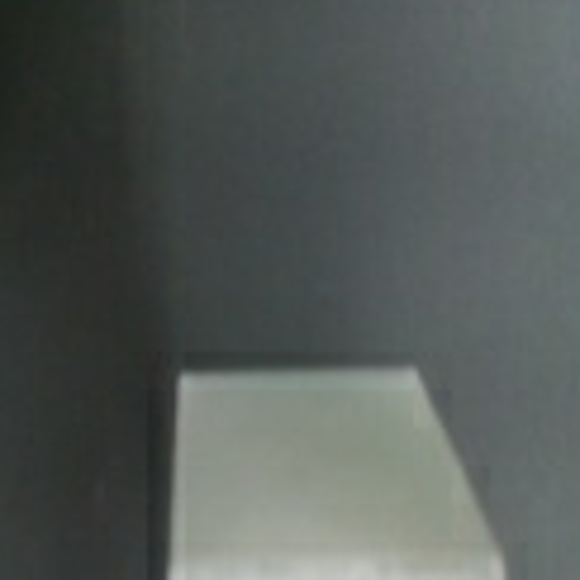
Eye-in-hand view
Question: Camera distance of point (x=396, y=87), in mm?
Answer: About 146mm from the camera.

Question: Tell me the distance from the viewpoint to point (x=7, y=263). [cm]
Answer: The camera is 14cm from point (x=7, y=263).

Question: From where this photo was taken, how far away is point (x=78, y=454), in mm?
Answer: 147mm, roughly.

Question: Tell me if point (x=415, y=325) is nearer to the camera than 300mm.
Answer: Yep

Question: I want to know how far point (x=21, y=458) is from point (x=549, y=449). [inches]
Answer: Close to 4in.

